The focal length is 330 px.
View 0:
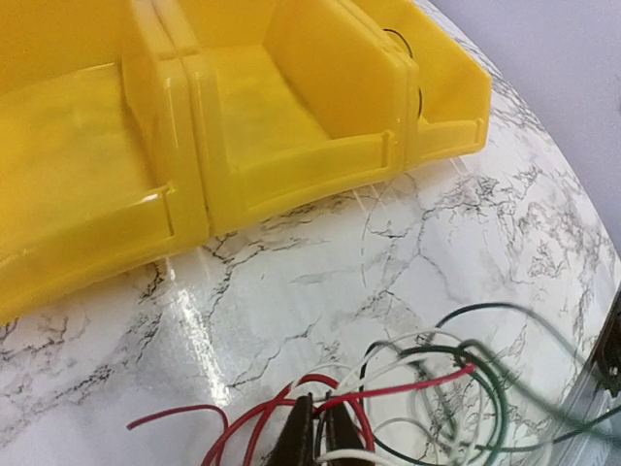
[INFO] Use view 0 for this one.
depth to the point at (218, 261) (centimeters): 15.9
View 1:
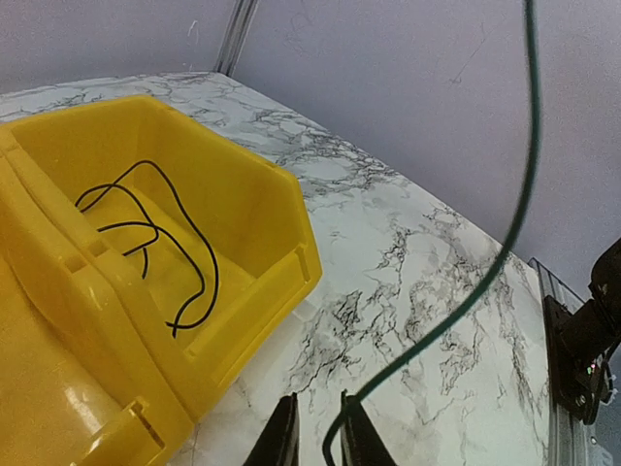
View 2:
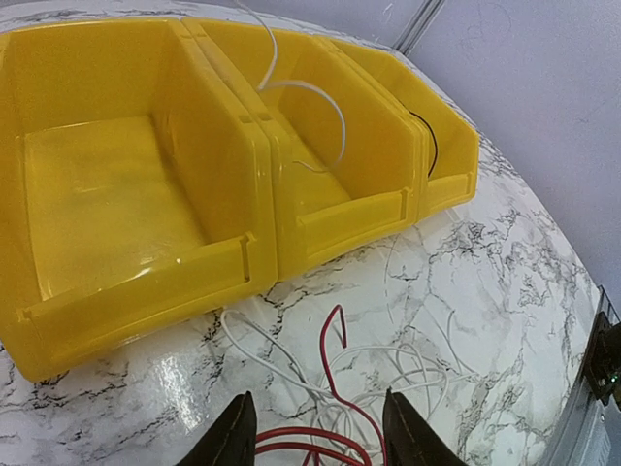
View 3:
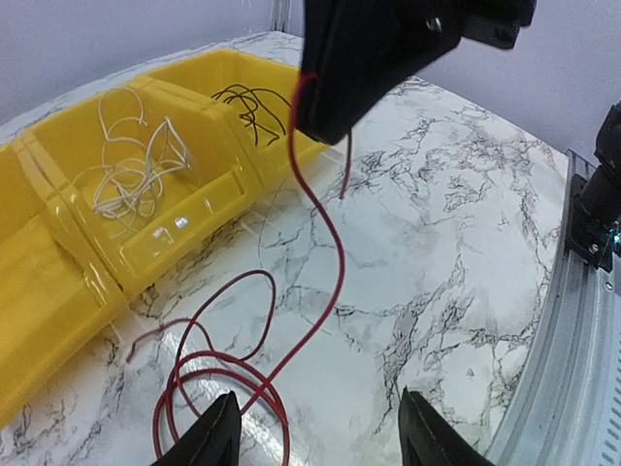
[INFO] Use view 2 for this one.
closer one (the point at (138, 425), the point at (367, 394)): point at (138, 425)
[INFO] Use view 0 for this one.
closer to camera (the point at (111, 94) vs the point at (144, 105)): point at (144, 105)
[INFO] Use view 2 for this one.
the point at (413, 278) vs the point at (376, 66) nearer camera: point at (413, 278)
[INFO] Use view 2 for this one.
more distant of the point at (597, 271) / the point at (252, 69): point at (597, 271)
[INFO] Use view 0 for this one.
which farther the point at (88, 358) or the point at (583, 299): point at (583, 299)
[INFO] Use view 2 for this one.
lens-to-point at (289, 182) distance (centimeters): 14.0
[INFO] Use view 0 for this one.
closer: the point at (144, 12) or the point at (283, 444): point at (283, 444)
